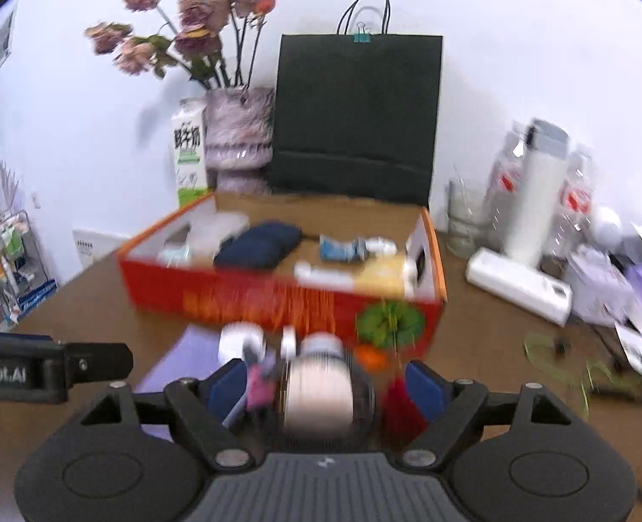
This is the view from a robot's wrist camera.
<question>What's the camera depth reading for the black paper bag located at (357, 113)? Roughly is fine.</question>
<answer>About 17 inches.</answer>
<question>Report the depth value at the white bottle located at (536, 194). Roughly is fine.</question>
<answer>About 14 inches.</answer>
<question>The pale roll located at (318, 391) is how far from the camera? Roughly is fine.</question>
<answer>About 8 inches.</answer>
